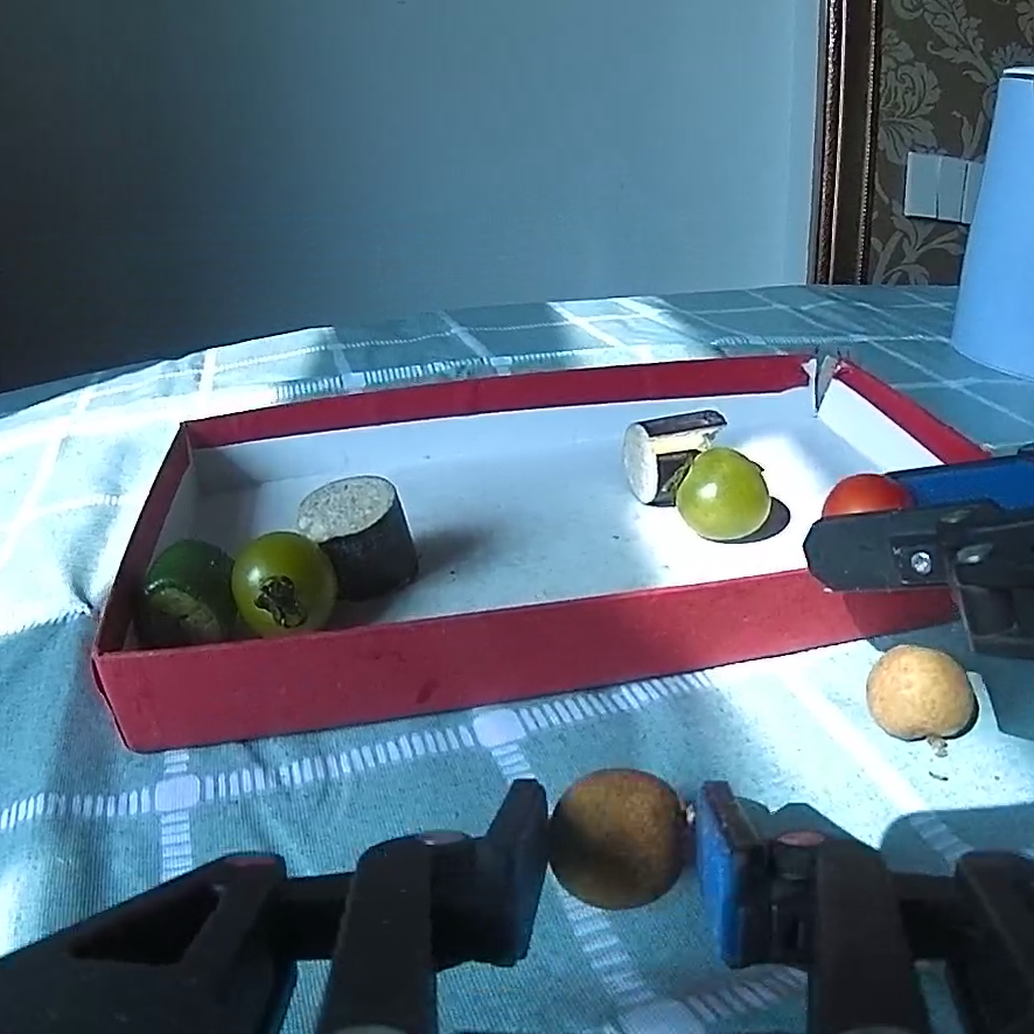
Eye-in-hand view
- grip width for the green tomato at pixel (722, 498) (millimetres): 35
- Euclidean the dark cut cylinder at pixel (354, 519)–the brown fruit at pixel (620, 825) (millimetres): 165
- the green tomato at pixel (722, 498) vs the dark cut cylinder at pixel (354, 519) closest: dark cut cylinder
